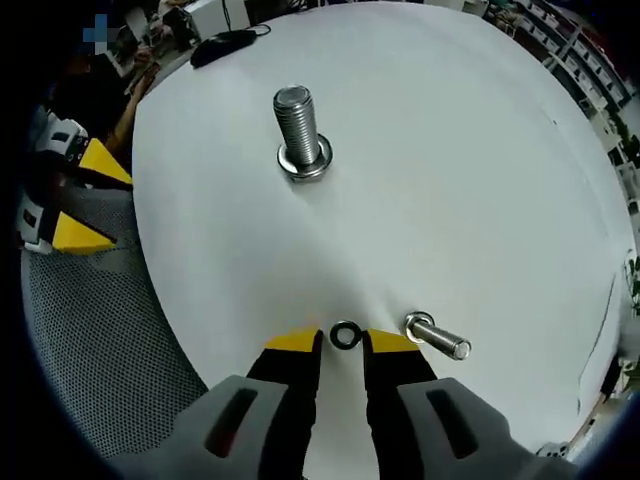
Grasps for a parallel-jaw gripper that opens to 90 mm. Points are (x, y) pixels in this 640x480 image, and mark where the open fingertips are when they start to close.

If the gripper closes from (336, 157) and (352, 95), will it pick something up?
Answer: No

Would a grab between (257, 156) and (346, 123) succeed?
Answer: Yes

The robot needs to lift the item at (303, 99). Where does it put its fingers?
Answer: [[266, 116], [337, 156]]

